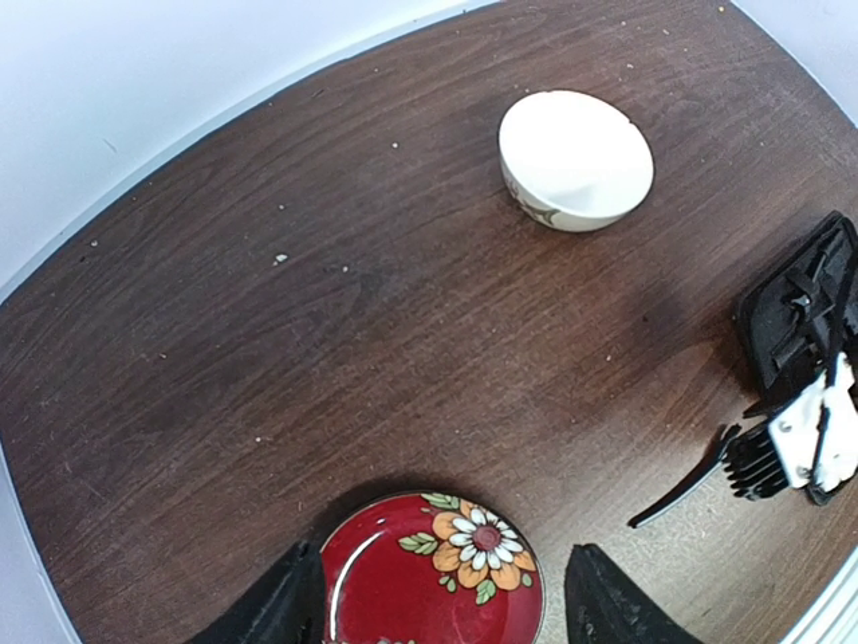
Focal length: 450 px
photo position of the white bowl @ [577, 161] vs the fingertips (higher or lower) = Higher.
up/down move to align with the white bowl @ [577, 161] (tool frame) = 7.6 cm up.
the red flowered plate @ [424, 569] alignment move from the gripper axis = 1.3 cm left / 17.2 cm down.
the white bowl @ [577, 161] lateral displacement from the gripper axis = 10.9 cm right.
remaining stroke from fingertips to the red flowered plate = 12.5 cm.
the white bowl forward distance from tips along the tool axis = 31.2 cm.
